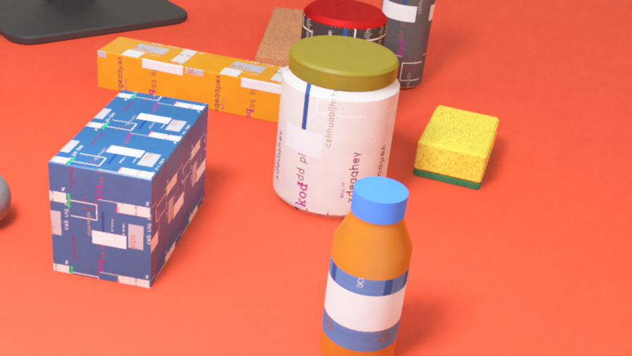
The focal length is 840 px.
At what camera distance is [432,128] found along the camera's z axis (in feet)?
2.37

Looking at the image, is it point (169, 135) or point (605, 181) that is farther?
point (605, 181)

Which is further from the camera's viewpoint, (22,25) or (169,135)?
(22,25)

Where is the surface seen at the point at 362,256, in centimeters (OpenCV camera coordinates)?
(2.5, 4.2, 45.2)

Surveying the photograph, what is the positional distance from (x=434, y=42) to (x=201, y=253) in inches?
21.74

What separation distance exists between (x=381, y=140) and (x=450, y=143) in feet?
0.34

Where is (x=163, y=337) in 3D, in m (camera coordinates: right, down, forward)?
(-0.089, 0.094, 0.496)

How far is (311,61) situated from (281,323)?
7.33 inches

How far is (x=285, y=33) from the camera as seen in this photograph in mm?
942

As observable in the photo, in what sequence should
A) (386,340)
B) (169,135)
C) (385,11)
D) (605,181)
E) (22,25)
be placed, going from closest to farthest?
(386,340) < (169,135) < (605,181) < (385,11) < (22,25)

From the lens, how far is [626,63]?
3.407 feet

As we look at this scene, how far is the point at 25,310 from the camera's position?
1.657 ft

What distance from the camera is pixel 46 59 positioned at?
859 millimetres

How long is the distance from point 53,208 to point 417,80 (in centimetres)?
46.7

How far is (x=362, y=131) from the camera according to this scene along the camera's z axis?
601 millimetres

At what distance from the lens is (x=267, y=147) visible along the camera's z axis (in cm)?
73.2

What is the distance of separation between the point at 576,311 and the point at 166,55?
1.454ft

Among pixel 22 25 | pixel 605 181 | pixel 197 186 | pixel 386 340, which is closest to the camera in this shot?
pixel 386 340

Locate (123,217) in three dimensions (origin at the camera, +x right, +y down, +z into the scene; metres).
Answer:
(-0.117, 0.024, 0.514)

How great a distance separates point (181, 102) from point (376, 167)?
150 mm

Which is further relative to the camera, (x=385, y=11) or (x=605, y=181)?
(x=385, y=11)

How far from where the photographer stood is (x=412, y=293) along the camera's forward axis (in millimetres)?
561

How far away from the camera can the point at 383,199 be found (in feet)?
1.46
